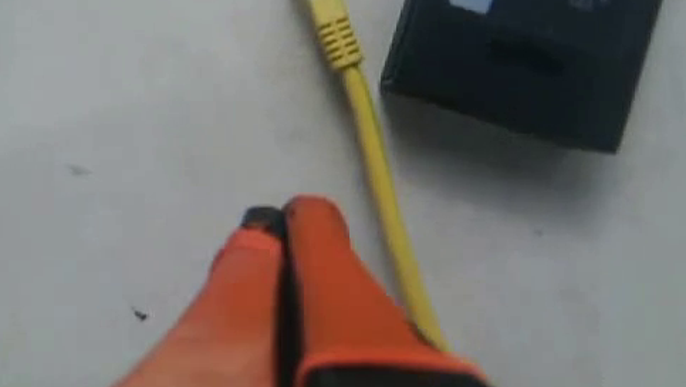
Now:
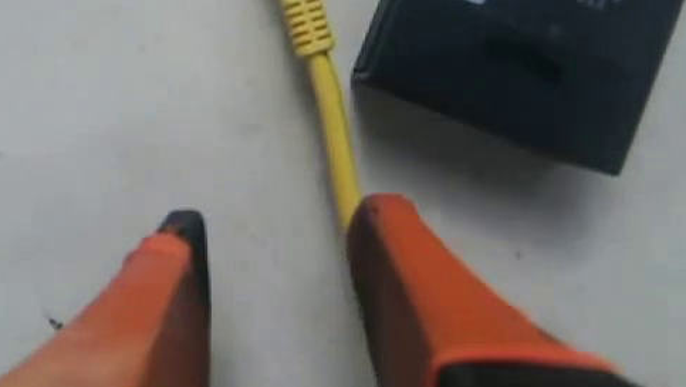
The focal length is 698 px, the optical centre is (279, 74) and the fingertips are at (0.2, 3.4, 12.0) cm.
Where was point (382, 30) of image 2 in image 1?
[403, 41]
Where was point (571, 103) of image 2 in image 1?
[570, 93]
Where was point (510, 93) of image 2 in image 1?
[516, 88]
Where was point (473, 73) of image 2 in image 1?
[482, 72]
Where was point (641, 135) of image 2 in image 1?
[636, 119]
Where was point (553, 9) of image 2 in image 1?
[548, 13]
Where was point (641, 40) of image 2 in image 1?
[627, 34]
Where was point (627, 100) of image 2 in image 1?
[618, 87]
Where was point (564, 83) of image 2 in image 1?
[563, 76]
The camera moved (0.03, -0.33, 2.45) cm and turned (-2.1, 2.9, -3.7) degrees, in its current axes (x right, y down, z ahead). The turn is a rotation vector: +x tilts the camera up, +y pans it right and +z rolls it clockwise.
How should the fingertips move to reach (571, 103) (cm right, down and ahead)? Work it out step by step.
Same point in image 1: (570, 93)
Lens distortion: small
Corrected for the turn = (570, 93) rotated by (2.1, -2.9, 3.7) degrees = (528, 85)
Disparity in x = 528 − 571 = -43 px
Pixels from centre = 528 − 279 = 249 px
Depth = (focal length × move right − pixels from centre × move ahead) ÷ disparity = (698 × 0.03 − 249 × 2.45) ÷ (-43) = (20.94 − 610.05) ÷ (-43) = -589.11 ÷ (-43) = 13.7 cm
Right of the camera = (x − centre x) × depth ÷ focal length = (571 − 279) × 13.7 ÷ 698 = 5.7 cm
Down from the camera = (y − centre y) × depth ÷ focal length = (103 − 74) × 13.7 ÷ 698 = 0.6 cm
Offset = (right, down, depth) − fingertips = (5.7, 0.6, 13.7) − (0.2, 3.4, 12.0) = (5.5, -2.8, 1.7) cm
Between the fingers? no
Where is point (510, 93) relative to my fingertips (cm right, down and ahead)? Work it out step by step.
Same point in image 1: (516, 88)
Lens distortion: small
Corrected for the turn = (516, 88) rotated by (2.1, -2.9, 3.7) degrees = (477, 76)
Disparity in x = 477 − 510 = -33 px
Pixels from centre = 477 − 279 = 198 px
Depth = (focal length × move right − pixels from centre × move ahead) ÷ disparity = (698 × 0.03 − 198 × 2.45) ÷ (-33) = (20.94 − 485.1) ÷ (-33) = -464.16 ÷ (-33) = 14.1 cm
Right of the camera = (x − centre x) × depth ÷ focal length = (510 − 279) × 14.1 ÷ 698 = 4.7 cm
Down from the camera = (y − centre y) × depth ÷ focal length = (93 − 74) × 14.1 ÷ 698 = 0.4 cm
Offset = (right, down, depth) − fingertips = (4.7, 0.4, 14.1) − (0.2, 3.4, 12.0) = (4.5, -3.0, 2.1) cm
Between the fingers? no
